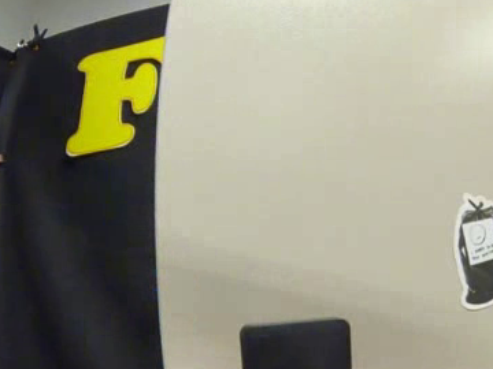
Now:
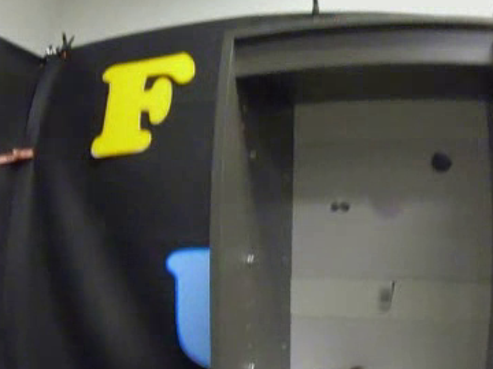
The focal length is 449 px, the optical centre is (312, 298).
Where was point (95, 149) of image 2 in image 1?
[70, 148]
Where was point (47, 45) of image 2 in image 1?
[17, 39]
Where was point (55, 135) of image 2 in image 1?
[26, 137]
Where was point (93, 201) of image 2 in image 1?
[70, 208]
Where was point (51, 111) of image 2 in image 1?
[21, 110]
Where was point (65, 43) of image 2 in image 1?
[37, 34]
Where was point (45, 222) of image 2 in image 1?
[18, 233]
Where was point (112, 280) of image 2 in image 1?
[98, 299]
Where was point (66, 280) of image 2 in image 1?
[45, 301]
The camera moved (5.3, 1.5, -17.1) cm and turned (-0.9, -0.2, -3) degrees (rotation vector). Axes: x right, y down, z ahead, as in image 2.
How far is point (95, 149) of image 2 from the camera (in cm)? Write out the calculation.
In image 1: (70, 148)
Lens distortion: too large to triangulate
Depth ≈ 103.5 cm
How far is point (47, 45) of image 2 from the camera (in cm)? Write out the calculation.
In image 1: (17, 39)
Lens distortion: too large to triangulate
Depth ≈ 105.0 cm
